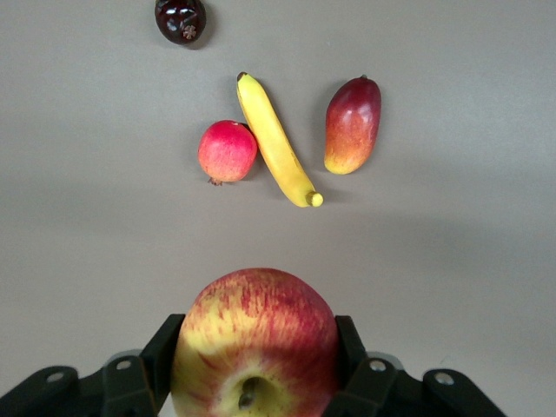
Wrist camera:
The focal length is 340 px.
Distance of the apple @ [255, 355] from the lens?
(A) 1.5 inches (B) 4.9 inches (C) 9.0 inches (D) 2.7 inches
(B)
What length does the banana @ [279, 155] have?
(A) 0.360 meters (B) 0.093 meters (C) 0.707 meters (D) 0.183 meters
(D)
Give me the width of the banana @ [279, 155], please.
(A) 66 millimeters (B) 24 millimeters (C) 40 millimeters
(C)
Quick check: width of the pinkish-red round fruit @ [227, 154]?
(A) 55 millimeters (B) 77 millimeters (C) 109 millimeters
(B)
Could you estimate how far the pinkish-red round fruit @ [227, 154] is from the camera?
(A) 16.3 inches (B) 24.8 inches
(A)
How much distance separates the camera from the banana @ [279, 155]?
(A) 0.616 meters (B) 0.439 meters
(B)
